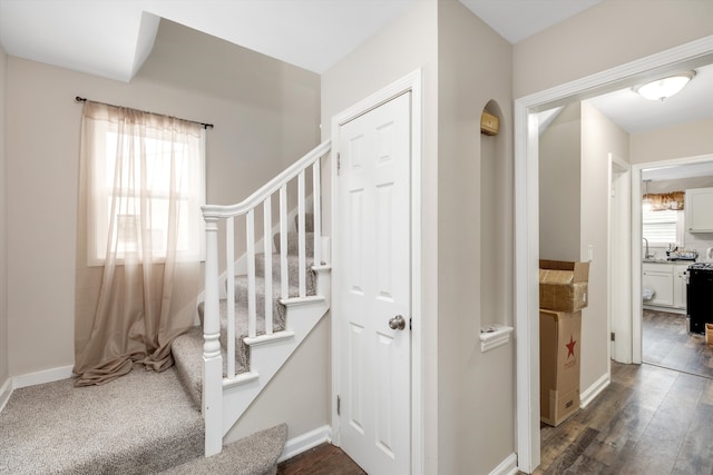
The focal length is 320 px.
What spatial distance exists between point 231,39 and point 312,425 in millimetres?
2474

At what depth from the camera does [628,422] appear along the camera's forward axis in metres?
2.37

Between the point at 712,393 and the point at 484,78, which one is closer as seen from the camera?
the point at 484,78

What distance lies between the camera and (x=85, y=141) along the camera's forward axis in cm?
234

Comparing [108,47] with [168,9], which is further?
[108,47]

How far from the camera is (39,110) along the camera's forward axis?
2.25 m

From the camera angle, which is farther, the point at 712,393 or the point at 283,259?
the point at 712,393

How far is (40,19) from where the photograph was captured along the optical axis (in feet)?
5.94

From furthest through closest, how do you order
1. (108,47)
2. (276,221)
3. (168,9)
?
(276,221), (108,47), (168,9)

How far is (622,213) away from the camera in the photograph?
3434mm

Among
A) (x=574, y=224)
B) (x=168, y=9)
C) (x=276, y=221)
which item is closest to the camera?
(x=168, y=9)

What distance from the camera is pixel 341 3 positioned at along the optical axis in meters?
1.59

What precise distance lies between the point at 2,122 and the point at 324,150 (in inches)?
83.5

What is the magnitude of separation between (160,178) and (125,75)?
0.80 metres

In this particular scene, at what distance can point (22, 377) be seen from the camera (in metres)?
2.21

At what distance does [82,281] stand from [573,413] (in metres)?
3.88

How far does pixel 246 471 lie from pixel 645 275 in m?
7.45

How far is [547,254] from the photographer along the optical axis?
273cm

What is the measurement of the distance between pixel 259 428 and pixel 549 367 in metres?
2.05

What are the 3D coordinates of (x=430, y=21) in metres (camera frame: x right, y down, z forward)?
(0.34, -1.01, 1.48)

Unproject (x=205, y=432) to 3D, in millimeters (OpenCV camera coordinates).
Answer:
(-787, 1016, 1658)

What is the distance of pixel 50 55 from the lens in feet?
7.10

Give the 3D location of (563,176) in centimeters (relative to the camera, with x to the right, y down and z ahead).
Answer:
(171, -51, 263)
